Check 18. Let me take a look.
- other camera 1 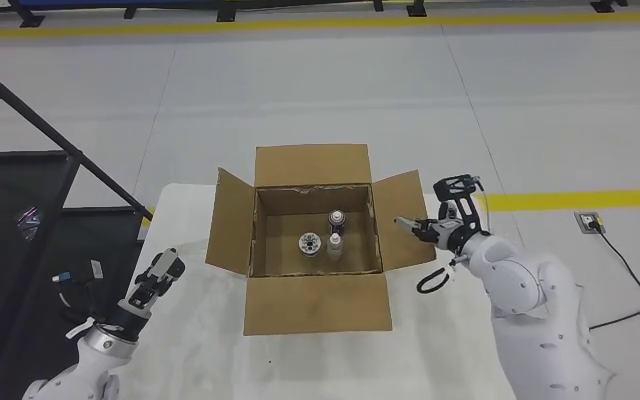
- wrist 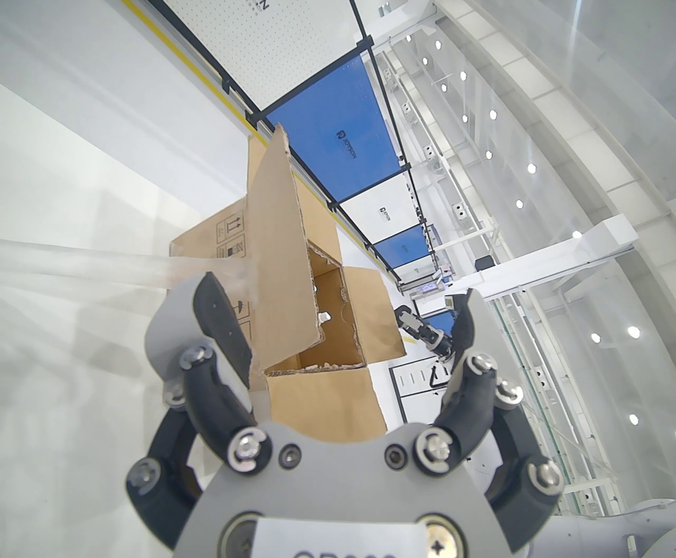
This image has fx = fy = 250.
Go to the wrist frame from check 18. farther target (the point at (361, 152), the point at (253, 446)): The point at (361, 152).
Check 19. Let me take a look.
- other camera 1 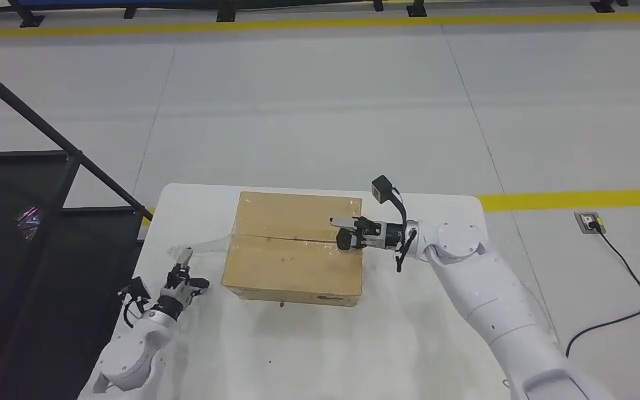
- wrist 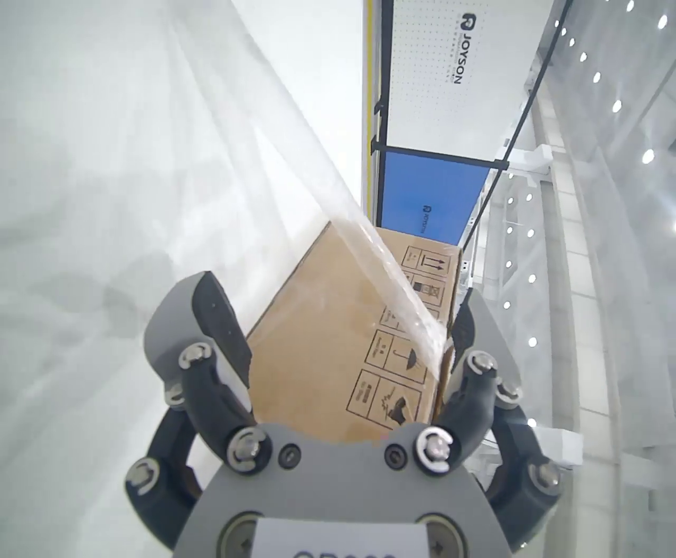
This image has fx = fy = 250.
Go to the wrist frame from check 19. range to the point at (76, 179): 0.1 m.
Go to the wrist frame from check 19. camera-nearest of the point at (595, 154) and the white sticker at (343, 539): The white sticker at (343, 539).
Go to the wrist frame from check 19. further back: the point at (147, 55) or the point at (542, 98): The point at (542, 98).
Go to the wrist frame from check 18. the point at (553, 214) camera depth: 5.2 m.
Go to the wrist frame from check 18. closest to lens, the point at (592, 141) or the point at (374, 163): The point at (374, 163).
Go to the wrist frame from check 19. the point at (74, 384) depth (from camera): 0.1 m.
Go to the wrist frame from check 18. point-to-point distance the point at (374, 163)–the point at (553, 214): 4.7 m.
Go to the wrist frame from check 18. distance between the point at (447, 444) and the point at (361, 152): 3.0 m.
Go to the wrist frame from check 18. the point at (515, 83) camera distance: 4.9 m.
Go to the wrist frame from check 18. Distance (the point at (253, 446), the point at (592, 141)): 6.9 m.
